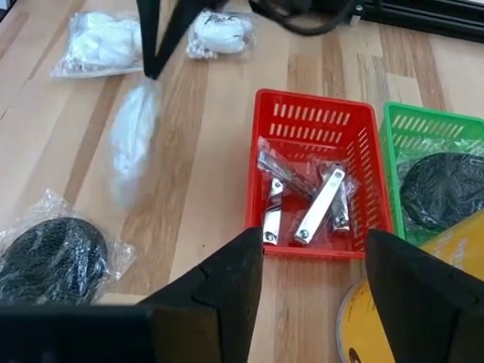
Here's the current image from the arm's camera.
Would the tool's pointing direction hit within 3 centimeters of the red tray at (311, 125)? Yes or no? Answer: yes
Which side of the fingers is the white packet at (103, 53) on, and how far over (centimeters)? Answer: Estimate: 19.9 centimeters to the left.
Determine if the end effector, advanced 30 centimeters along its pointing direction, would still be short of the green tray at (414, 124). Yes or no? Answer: no
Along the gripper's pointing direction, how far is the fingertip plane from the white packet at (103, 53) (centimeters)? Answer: Looks like 26.5 centimeters.
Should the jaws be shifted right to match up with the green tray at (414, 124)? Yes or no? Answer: yes
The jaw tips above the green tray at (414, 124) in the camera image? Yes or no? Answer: No.
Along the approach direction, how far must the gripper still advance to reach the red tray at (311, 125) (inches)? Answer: Estimated 9.2 inches.
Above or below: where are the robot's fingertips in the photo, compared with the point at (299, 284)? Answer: The robot's fingertips appear above the point at (299, 284) in the photo.
